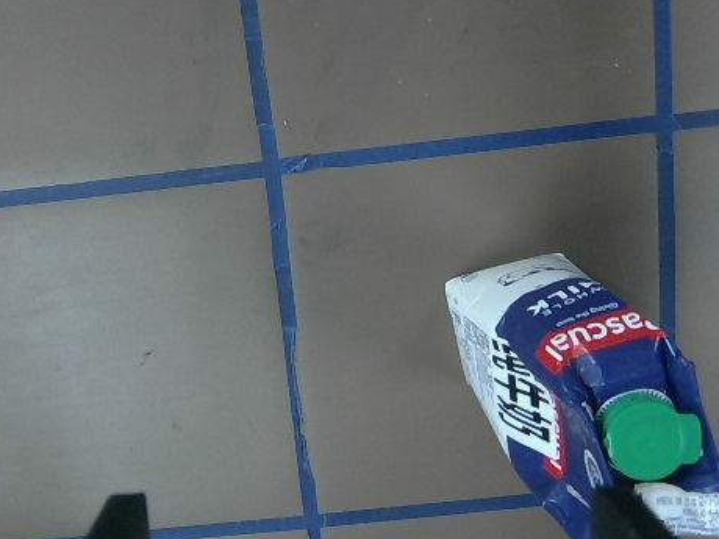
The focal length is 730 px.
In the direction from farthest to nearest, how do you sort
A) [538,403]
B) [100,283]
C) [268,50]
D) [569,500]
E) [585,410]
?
[100,283]
[268,50]
[538,403]
[569,500]
[585,410]

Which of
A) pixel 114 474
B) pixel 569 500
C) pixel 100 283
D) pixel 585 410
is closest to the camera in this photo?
pixel 585 410

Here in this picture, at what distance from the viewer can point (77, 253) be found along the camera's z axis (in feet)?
1.463

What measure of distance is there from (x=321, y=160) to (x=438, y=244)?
0.090 metres

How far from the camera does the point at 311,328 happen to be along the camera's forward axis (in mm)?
465

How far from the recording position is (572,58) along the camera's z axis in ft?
1.421

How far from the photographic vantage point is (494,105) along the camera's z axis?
1.435ft

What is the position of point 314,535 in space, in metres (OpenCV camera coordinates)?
(-0.031, 0.180, 0.498)

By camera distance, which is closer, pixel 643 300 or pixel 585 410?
pixel 585 410

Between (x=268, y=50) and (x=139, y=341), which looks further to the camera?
(x=139, y=341)

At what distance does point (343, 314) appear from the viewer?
1.520 ft

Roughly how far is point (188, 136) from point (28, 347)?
0.173m

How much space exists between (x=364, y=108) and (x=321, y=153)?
0.038m

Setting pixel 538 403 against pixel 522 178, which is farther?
pixel 522 178

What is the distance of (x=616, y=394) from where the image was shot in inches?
11.40

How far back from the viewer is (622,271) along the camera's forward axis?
465 mm

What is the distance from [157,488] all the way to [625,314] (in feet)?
1.083

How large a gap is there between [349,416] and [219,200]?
0.164 meters

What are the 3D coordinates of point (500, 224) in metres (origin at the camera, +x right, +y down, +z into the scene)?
(0.087, -0.028, 0.455)

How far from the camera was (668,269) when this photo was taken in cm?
46.6

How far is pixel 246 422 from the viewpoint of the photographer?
47.7 cm

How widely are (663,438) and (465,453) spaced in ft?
0.726

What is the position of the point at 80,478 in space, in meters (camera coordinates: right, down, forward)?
(-0.187, 0.141, 0.482)
